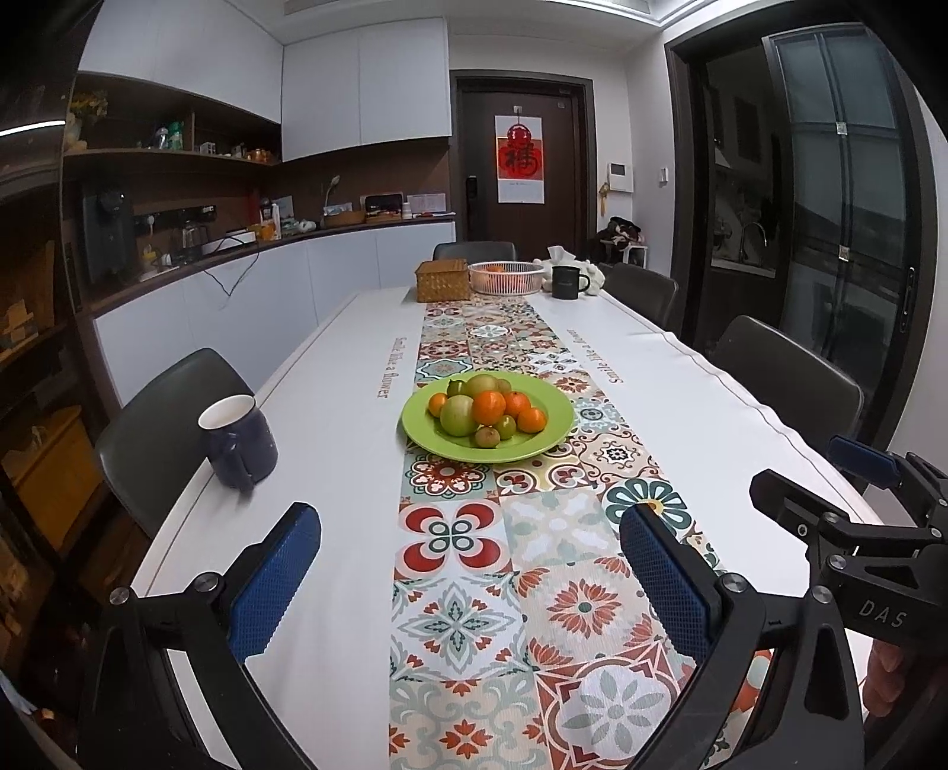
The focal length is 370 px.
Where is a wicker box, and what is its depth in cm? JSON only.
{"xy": [442, 282], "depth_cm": 102.6}
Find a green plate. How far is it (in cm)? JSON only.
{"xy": [422, 429], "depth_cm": 43.9}
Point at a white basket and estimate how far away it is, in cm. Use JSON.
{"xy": [521, 276], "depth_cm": 106.3}
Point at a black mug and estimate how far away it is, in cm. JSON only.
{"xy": [238, 439], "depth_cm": 34.0}
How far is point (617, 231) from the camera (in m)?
2.04
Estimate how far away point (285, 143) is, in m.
1.53
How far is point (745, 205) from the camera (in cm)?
196.4
